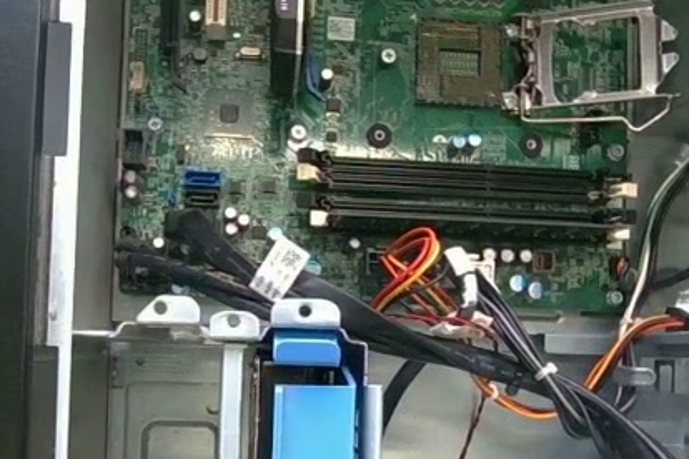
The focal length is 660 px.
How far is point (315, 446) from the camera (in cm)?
16.8
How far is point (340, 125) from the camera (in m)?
0.314
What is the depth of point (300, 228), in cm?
31.0
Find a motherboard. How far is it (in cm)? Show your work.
Location: (323, 72)
Endpoints: (122, 117), (596, 117)
Size in the image = 596 - 122 = 474 px
Actual size ≈ 22.5 cm
Depth = focal length · actual size / size in the image = 660 · 22.5 / 474 = 31.3 cm
